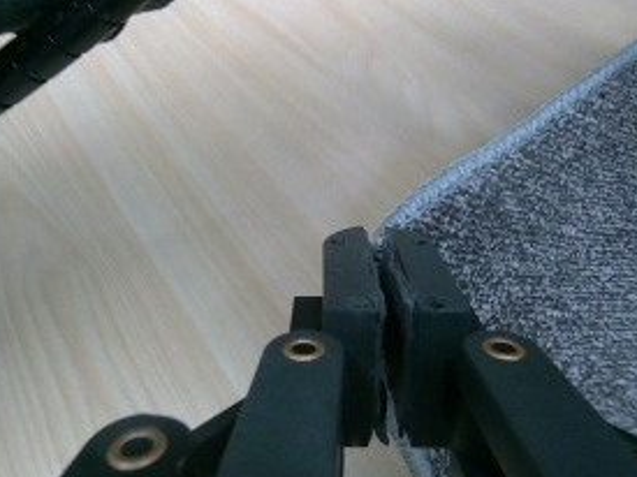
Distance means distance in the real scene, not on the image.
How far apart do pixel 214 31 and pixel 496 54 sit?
0.15 m

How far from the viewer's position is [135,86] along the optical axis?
0.836 feet

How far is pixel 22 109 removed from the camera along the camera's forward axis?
0.25 metres

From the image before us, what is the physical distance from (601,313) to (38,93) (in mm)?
273

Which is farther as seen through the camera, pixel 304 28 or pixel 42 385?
pixel 304 28

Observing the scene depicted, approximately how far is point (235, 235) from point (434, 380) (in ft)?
0.44

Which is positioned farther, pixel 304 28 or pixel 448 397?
pixel 304 28

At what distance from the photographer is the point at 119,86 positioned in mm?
255

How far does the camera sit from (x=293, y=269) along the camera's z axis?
0.622 feet

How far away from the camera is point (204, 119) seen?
9.40 inches

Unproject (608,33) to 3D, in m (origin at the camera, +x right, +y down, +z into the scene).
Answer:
(0.151, -0.107, 0.257)

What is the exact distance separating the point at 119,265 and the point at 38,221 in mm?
46

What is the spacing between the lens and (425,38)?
26.4cm

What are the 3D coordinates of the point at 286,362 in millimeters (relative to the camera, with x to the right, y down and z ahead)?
(-4, 17, 69)

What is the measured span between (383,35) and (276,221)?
130 mm

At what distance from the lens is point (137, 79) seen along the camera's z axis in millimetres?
258

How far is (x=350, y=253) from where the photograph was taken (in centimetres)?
9.8

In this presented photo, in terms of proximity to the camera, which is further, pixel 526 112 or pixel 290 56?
pixel 290 56

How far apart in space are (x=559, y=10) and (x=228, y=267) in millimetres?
228

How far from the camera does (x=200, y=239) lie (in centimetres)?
20.0

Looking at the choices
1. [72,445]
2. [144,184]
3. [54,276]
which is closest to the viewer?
[72,445]

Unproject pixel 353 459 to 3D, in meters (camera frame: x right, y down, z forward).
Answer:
(0.011, 0.067, 0.151)

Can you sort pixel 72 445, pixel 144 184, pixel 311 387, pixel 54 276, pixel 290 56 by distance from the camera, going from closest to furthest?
pixel 311 387, pixel 72 445, pixel 54 276, pixel 144 184, pixel 290 56
